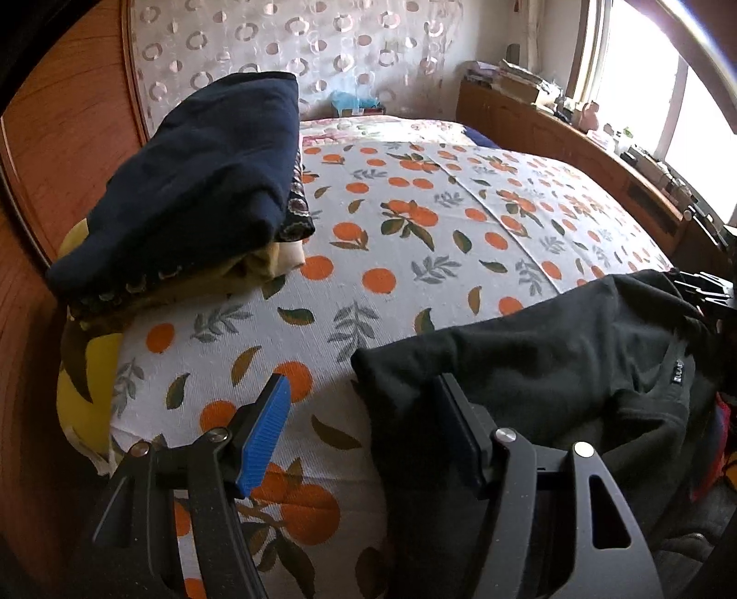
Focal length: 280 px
camera depth of the spot at (391, 499) - 0.094 m.
nearer item, the spot at (286, 465) vs the spot at (446, 220) - The spot at (286, 465).
lens-to-spot at (224, 368) distance - 0.125 m.
direct distance the spot at (391, 499)–the spot at (546, 267) - 0.200 m.
the spot at (253, 258) or the spot at (546, 267) in front - The spot at (253, 258).
estimated depth of the spot at (485, 312) - 0.158 m.
